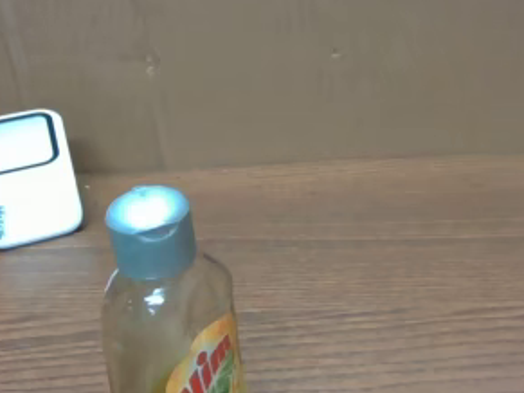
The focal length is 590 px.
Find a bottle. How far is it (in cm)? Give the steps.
Position in the image: (171, 345)
Opposite edges: (107, 360), (237, 340)
Size in the image = √((237 - 107)² + (360 - 340)²) = 132 px
Actual size ≈ 5.1 cm
Distance = focal length · actual size / size in the image = 590 · 5.1 / 132 = 22.8 cm
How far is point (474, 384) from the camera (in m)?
0.333
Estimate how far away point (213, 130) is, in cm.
63.9
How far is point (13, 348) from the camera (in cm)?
40.0
